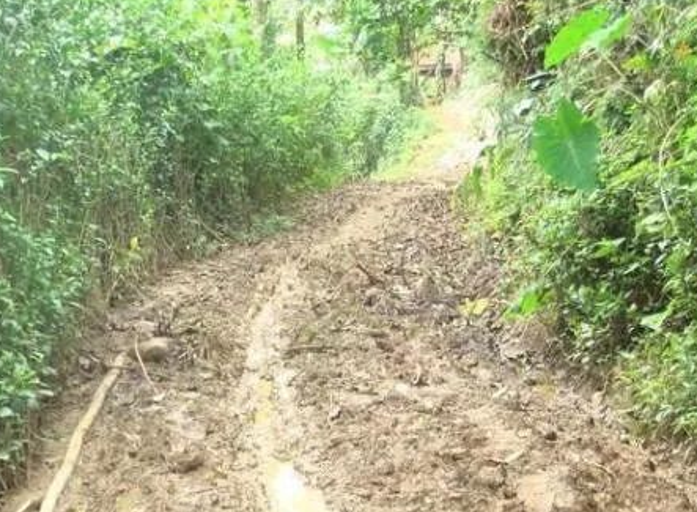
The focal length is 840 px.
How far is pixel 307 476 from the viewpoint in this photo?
4.84 m

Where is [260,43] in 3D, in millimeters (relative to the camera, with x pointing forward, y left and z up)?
(13530, 1400, 3351)

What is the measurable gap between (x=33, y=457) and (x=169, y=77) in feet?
18.1

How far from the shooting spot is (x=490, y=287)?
7.53 meters

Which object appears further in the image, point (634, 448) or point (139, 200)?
point (139, 200)

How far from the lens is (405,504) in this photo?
4.35m

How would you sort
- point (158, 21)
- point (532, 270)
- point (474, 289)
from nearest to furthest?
point (532, 270) → point (474, 289) → point (158, 21)

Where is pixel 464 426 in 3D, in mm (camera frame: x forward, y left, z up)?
(5092, -705, -1031)

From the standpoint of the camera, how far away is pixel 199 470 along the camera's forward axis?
4.89 m

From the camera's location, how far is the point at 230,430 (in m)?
5.44

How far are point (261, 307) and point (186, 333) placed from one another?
3.52 feet

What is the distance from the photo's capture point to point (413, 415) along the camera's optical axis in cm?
531

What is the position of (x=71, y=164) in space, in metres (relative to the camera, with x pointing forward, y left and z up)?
(6.77, 2.23, 0.73)

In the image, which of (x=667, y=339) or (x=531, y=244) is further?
(x=531, y=244)

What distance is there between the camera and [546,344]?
20.3ft

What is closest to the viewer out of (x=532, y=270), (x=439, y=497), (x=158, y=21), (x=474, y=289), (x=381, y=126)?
(x=439, y=497)

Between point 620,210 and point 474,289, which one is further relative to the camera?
point 474,289

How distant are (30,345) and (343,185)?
30.5ft

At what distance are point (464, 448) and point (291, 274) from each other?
14.1ft

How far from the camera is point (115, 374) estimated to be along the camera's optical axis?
6164 mm

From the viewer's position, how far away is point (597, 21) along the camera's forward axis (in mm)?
2522

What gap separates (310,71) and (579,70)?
29.0ft

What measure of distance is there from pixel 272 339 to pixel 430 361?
4.96 feet
